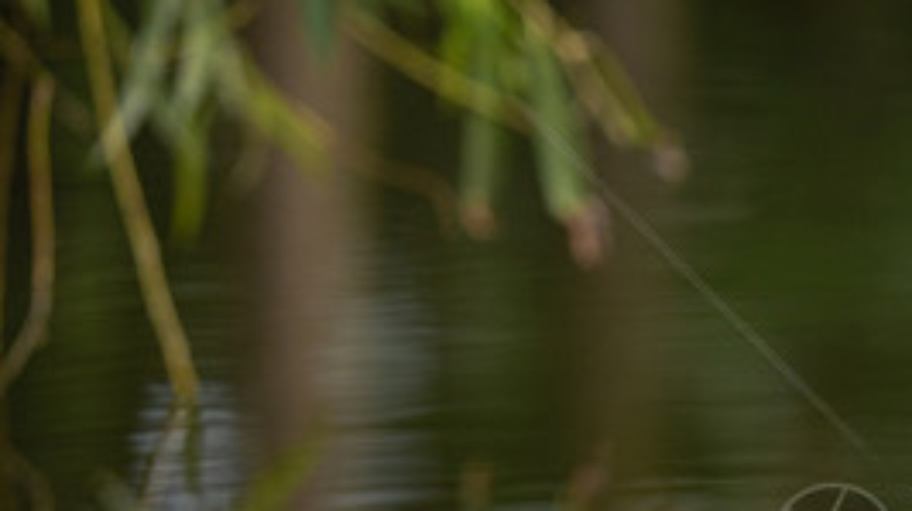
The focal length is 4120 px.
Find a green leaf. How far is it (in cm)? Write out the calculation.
Pixel: (557, 138)
Edge pixels: (543, 49), (570, 217)
Size in the image = sqrt((570 - 543)**2 + (217 - 49)**2) = 170 px
Real size ~ 5.1 cm
Distance from the camera = focal length * real size / size in the image = 4120 * 5.1 / 170 = 123.6 cm
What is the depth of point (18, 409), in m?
1.293
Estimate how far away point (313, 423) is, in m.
1.289
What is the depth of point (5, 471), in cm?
122.4
